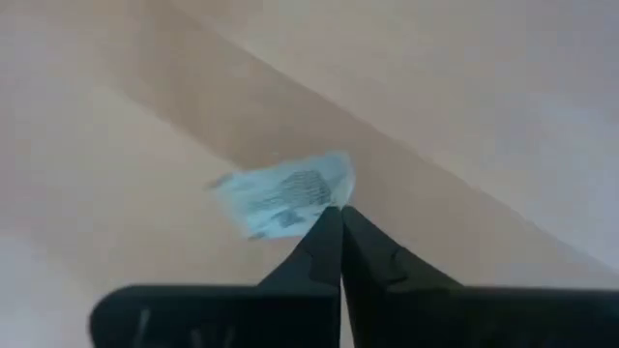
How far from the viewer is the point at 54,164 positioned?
5.83 inches

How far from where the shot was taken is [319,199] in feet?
0.43

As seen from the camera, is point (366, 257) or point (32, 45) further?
point (32, 45)

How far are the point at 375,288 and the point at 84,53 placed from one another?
16.5cm

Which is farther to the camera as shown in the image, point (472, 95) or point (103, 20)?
point (103, 20)

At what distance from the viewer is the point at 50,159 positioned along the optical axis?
148 millimetres

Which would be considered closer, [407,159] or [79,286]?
[407,159]

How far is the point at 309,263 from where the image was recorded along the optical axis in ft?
0.21

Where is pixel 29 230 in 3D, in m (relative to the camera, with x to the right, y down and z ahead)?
(-0.136, 0.028, 0.151)

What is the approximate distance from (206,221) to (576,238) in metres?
0.15

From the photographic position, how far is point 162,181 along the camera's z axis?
140 mm

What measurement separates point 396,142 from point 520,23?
6.5cm

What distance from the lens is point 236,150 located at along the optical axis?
135 mm

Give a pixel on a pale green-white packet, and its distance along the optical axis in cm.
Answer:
(280, 194), 13.3 cm

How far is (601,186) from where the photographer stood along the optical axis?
11.6 cm

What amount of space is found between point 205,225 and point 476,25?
0.453 feet

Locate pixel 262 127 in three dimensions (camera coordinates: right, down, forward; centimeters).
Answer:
(-2.0, -2.0, 13.3)

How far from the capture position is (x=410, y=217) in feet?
0.41
